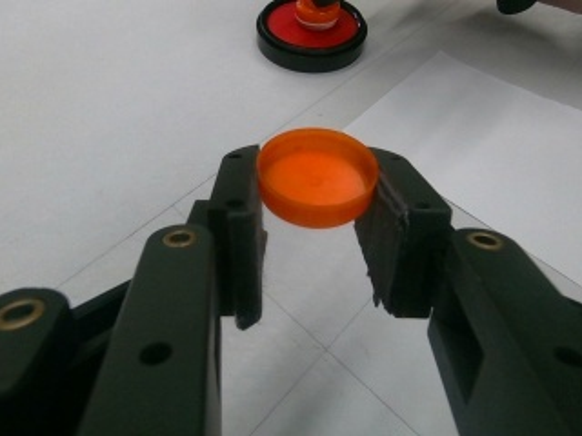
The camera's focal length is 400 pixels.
**Question:** how far apart the spot at [48, 311] and the orange cap at [317, 175]
Answer in a sentence.
**Answer:** Measured in 3D, the distance from the spot at [48, 311] to the orange cap at [317, 175] is 7.0cm.

**Question:** The spot at [211, 117] nearer to the lens than the spot at [48, 311]?
**Answer:** No.

**Question:** how far is it the spot at [173, 282] to the spot at [148, 68]
Answer in a sentence.
**Answer:** The distance of the spot at [173, 282] from the spot at [148, 68] is about 20.7cm.

